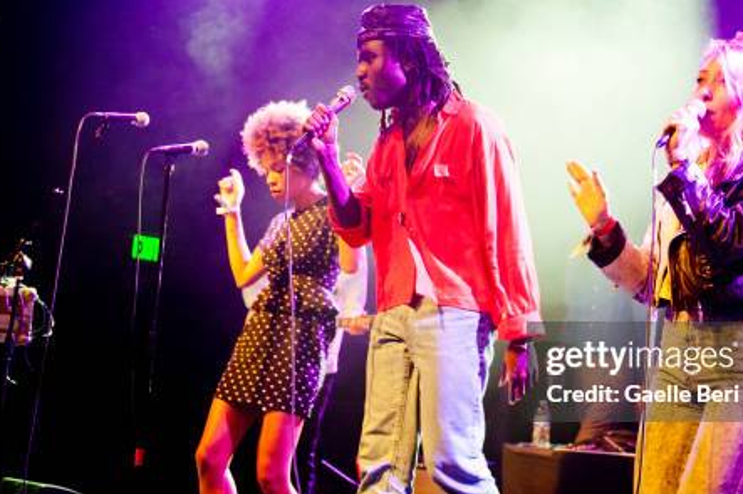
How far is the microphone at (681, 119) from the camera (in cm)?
310.9
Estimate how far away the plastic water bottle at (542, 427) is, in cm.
651.8
